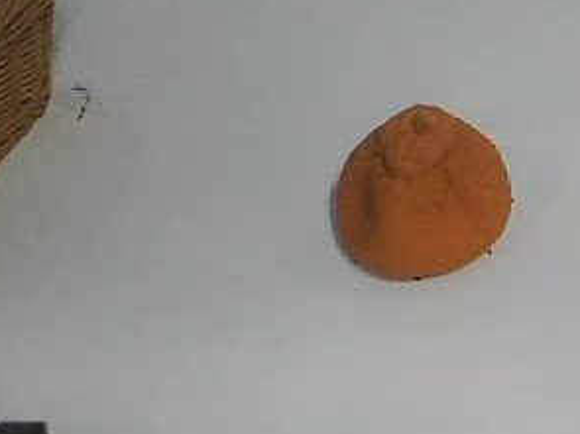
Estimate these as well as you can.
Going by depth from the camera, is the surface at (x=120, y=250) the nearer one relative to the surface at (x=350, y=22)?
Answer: yes
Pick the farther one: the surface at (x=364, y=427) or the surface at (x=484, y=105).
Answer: the surface at (x=484, y=105)
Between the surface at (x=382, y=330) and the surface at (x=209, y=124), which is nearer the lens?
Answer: the surface at (x=382, y=330)
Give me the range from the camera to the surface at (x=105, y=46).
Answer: 64 centimeters
